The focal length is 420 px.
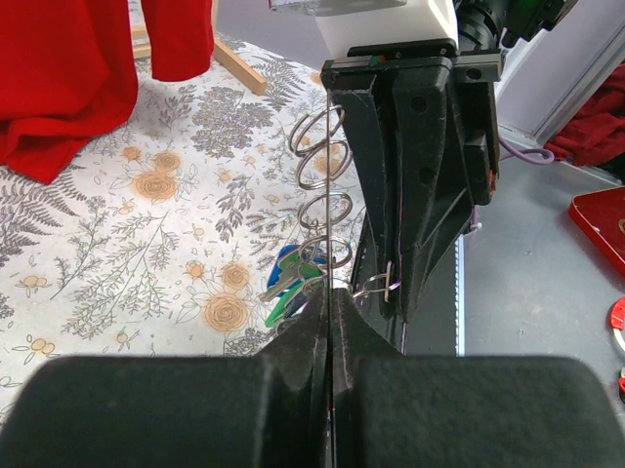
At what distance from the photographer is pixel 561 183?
27.81 inches

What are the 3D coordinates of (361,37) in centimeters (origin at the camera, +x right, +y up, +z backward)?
(2.2, 8.7, -18.5)

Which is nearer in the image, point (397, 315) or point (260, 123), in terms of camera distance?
point (397, 315)

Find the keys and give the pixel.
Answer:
[289, 278]

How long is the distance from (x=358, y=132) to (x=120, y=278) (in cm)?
29.3

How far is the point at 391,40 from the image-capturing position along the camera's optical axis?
0.594ft

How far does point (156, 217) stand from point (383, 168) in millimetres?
315

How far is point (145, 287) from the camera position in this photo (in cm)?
39.3

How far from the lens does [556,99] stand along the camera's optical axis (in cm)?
72.4

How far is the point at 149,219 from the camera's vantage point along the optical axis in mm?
441

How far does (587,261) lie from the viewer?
1.933ft

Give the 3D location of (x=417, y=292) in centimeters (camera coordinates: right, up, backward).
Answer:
(5.5, -3.1, -21.6)

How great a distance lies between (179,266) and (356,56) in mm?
292

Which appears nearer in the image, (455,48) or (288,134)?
(455,48)

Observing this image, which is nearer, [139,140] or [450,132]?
[450,132]

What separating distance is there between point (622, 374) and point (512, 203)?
276mm

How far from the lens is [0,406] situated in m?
0.31

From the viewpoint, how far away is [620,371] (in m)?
0.47
